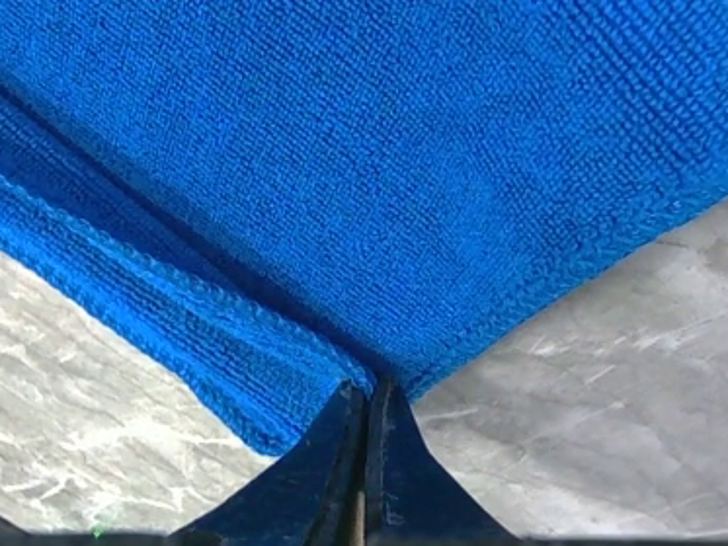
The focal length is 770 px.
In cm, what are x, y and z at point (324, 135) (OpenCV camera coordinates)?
(-0.6, -2.2, 12.4)

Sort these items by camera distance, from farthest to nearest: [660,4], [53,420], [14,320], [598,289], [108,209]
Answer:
[53,420] > [14,320] > [108,209] > [598,289] > [660,4]

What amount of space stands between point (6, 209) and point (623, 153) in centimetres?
12.0

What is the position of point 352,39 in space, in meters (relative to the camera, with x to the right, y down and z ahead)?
(-0.002, -0.034, 0.113)

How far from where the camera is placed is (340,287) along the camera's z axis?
0.462 feet

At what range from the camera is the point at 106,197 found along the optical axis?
0.149 m

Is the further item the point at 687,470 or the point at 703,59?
the point at 687,470

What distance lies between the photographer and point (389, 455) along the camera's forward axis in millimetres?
102

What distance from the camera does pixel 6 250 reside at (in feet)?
0.547

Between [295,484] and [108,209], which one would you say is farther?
[108,209]

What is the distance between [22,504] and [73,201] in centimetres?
15.8

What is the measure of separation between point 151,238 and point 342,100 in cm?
5.2

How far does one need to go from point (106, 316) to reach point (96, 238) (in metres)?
0.022

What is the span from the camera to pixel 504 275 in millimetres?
125

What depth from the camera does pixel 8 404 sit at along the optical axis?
22.1cm

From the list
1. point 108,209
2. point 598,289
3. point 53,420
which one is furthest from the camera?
point 53,420

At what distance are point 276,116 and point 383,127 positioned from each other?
0.061ft

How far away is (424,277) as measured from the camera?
13.2 cm

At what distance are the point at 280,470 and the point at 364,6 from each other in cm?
6.5

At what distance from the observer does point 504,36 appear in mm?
103

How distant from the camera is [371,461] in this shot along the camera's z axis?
0.103 metres

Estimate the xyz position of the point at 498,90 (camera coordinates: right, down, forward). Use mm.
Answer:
(19, -26, 108)
